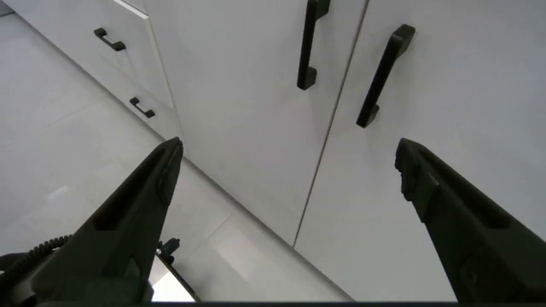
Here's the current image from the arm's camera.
Can you tell how far the point at <289, 134> is from the camera in mm?
398

How far back from the lens is the point at <188, 174> in mm?
902

What's the depth to the point at <107, 124> in mm?
1002

Depth-wise, how much farther is the point at <252, 73> than the point at <321, 69> in mm?
84

Find the depth of the point at <235, 209>. [mm]
832

